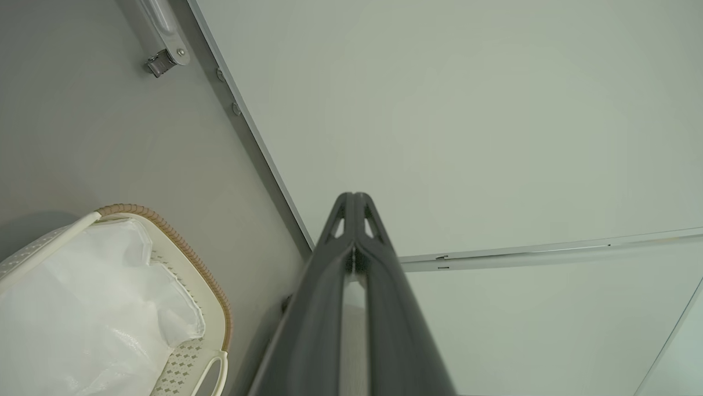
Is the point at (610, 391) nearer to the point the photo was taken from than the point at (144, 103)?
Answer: no
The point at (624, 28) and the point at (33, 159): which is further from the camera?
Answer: the point at (624, 28)
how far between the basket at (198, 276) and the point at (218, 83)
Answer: 52.0 cm
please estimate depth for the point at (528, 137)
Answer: 62.1 cm
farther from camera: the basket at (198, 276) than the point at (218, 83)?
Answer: no
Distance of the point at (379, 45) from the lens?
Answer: 55.5 cm
